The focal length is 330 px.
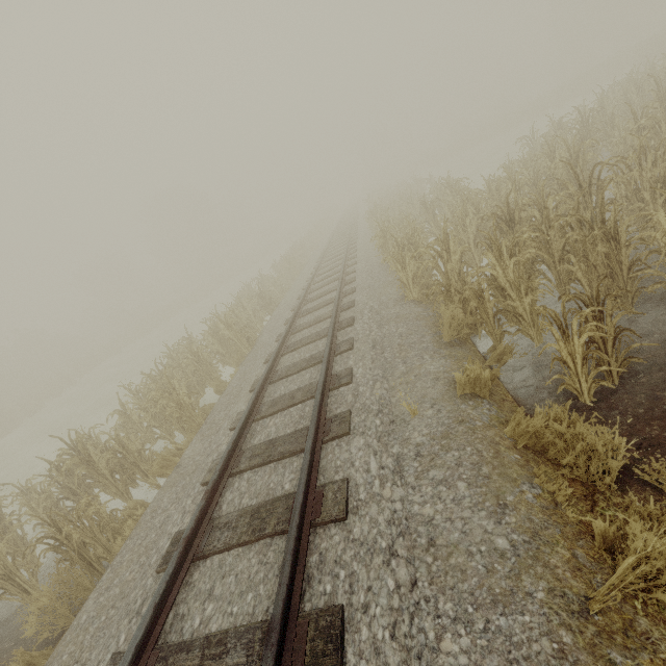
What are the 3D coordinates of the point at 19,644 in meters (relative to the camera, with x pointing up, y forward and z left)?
(-4.74, 5.07, 4.77)

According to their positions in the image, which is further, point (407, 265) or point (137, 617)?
point (407, 265)

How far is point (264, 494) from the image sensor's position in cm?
421

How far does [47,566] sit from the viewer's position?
6.66m

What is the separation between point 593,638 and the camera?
6.74ft

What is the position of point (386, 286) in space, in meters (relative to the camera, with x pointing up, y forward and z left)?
(1.32, 9.48, -1.53)

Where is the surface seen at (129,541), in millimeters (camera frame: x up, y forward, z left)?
(-3147, 5023, 3069)

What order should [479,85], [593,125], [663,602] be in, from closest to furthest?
[663,602] → [593,125] → [479,85]

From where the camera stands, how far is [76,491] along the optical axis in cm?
734

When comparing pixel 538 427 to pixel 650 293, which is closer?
pixel 538 427

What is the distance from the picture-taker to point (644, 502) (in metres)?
2.85

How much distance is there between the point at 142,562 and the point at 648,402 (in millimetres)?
6467

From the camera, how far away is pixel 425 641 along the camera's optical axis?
233cm

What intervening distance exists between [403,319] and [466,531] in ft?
15.3

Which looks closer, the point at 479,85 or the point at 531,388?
the point at 531,388

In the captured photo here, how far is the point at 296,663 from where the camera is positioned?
7.89ft

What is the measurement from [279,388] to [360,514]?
374 cm

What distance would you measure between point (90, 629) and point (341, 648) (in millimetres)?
3516

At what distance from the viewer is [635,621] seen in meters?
2.19

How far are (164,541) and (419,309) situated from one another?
6034 mm

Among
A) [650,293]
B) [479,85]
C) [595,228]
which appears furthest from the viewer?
[479,85]

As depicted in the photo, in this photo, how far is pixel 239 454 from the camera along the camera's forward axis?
5.18 m
